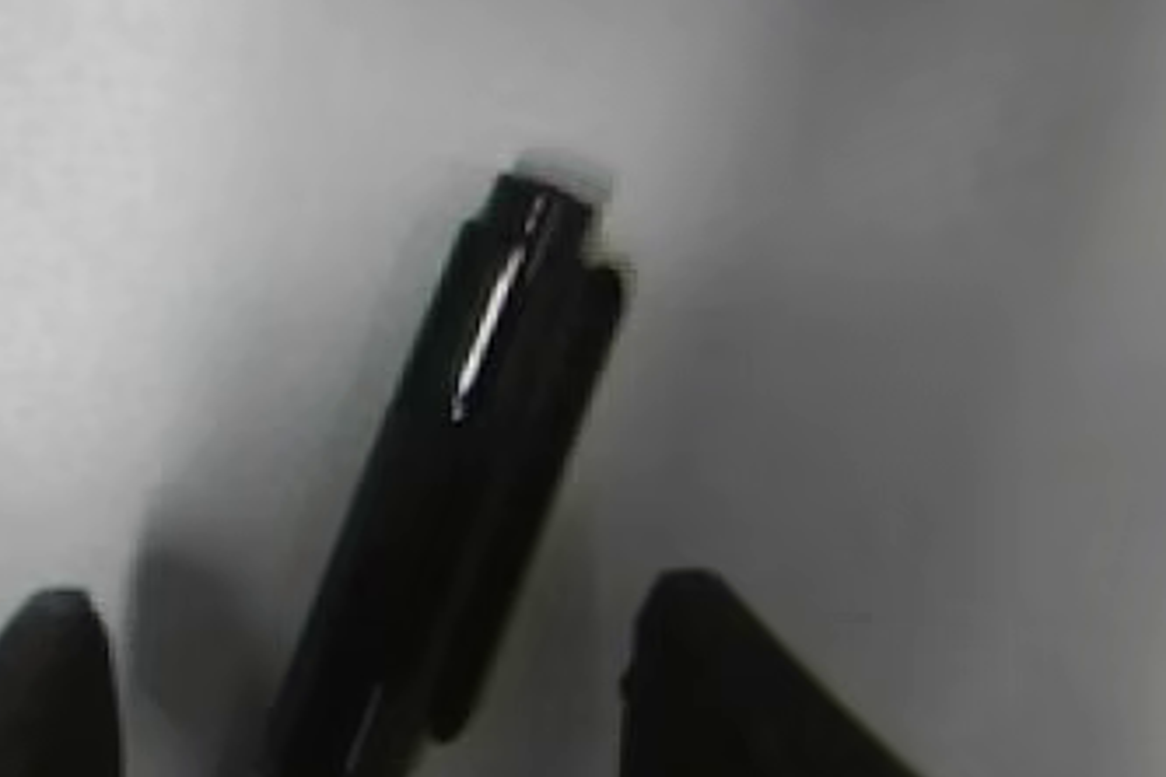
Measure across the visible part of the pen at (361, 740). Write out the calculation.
Actual size: about 1.2 cm
Edges: (270, 705), (414, 760)
Size in pixels = sqrt((414 - 270)^2 + (760 - 705)^2) = 154 px
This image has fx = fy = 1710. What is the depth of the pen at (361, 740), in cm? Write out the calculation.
Depth = focal length * actual size / size in pixels = 1710 * 1.2 / 154 = 13.3 cm
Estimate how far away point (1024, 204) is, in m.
0.125
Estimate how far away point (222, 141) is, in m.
0.125
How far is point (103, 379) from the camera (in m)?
0.128
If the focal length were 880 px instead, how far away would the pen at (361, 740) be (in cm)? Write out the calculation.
Depth = focal length * actual size / size in pixels = 880 * 1.2 / 154 = 6.9 cm
